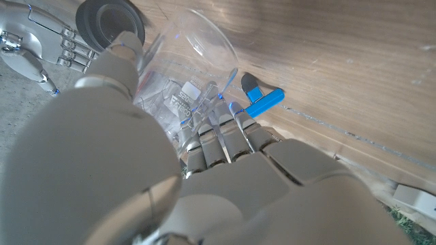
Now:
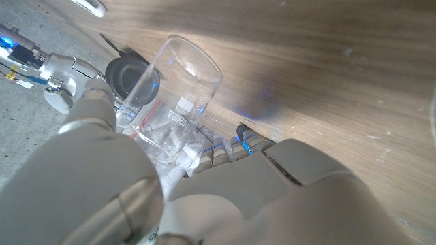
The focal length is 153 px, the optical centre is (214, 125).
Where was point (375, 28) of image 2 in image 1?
out of view
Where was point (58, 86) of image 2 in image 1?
[17, 44]
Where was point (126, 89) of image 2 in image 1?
[107, 37]
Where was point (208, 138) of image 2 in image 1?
hidden
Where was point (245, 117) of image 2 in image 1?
[252, 60]
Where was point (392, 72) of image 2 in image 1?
out of view
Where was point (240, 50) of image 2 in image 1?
out of view
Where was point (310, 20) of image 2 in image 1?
out of view
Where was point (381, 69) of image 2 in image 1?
out of view
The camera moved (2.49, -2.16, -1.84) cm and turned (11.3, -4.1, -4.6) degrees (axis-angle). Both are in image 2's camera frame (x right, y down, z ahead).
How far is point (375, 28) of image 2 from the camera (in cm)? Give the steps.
Same point in image 1: out of view, so can't triangulate
Depth by eye ≈ 5.4 cm
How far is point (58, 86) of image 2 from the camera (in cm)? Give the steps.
Same point in image 1: (17, 44)
Lens distortion: small, but non-square pixels can throw off triangulation
Depth by eye ≈ 35.8 cm
